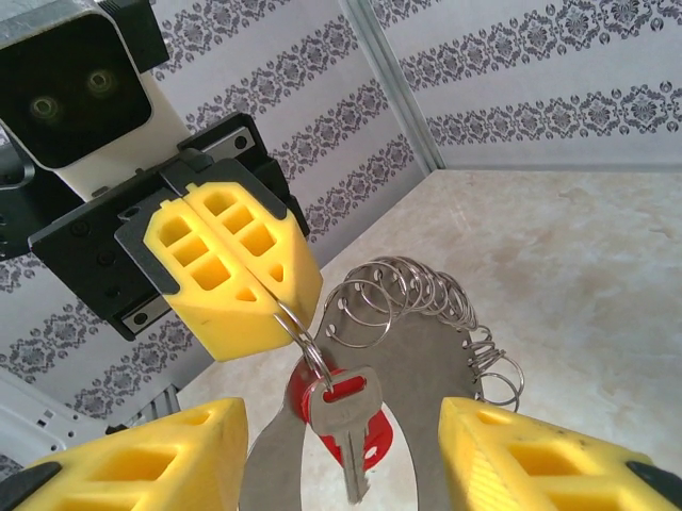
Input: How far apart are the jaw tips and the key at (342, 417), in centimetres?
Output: Approx. 5.1 cm.
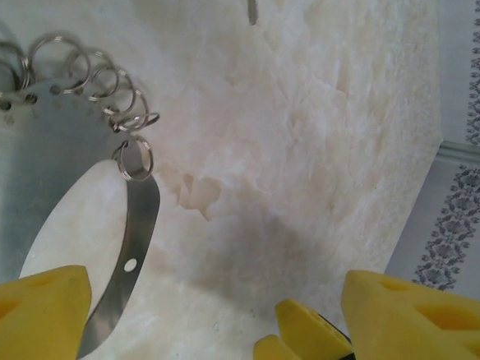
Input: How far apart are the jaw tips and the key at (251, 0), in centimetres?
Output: Approx. 17.8 cm.
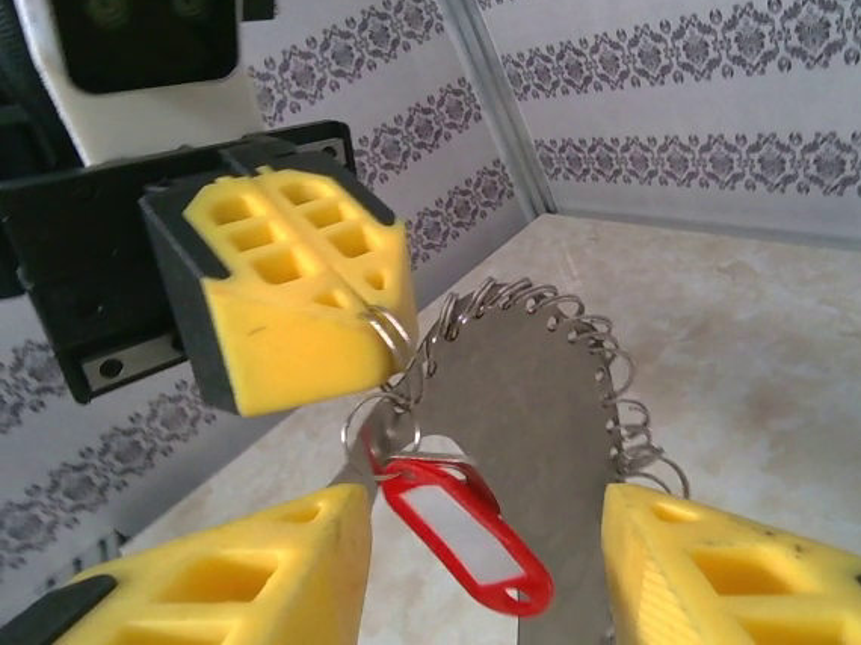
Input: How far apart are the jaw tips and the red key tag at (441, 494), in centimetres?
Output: Approx. 3.2 cm.
